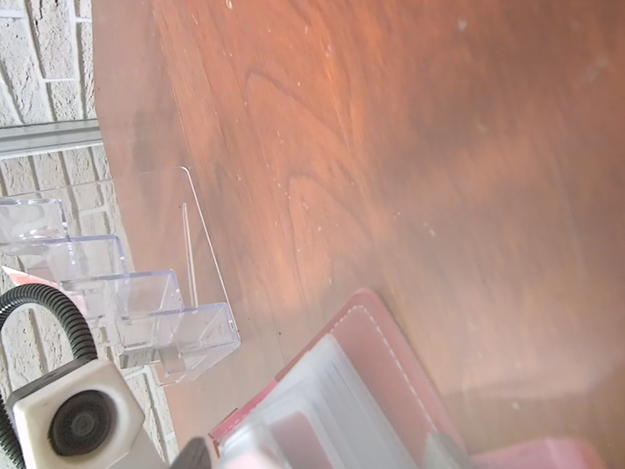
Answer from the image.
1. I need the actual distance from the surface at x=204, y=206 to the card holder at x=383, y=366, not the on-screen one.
16.0 cm
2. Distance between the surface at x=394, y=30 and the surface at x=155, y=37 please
21.7 cm
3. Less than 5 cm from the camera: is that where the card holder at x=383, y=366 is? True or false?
false
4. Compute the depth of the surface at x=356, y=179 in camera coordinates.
10.8 cm
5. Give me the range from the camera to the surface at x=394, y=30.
8.5 cm
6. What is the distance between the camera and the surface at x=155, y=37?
25.6 cm
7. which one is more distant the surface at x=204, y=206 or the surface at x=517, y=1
the surface at x=204, y=206
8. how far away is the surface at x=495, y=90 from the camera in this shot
6.9 cm
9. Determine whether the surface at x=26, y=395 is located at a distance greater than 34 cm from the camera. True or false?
false
